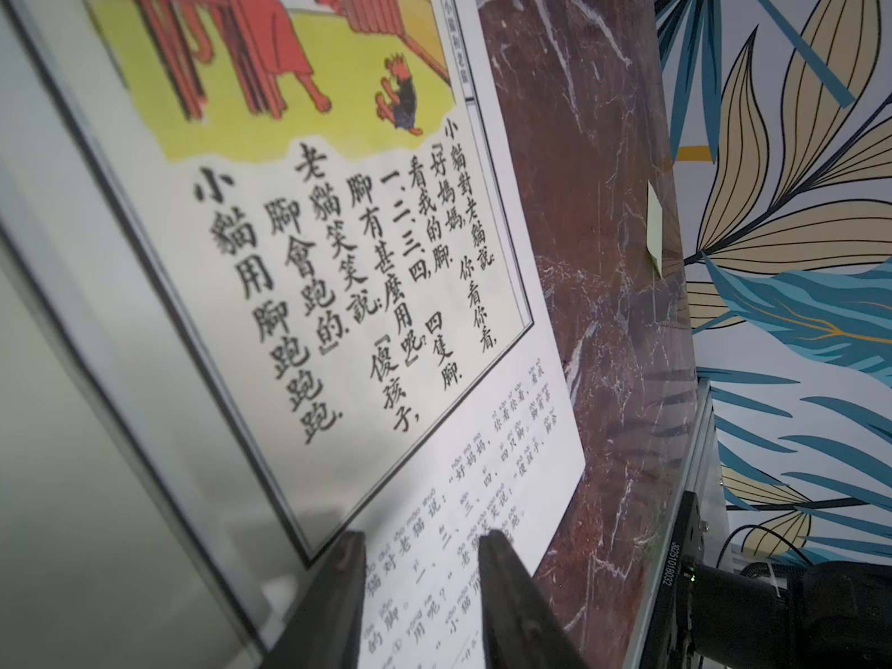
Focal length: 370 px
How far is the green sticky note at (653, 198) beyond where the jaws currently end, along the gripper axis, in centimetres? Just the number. 30.0
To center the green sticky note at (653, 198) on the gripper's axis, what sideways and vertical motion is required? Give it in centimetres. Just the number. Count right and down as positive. +21.7, -3.5
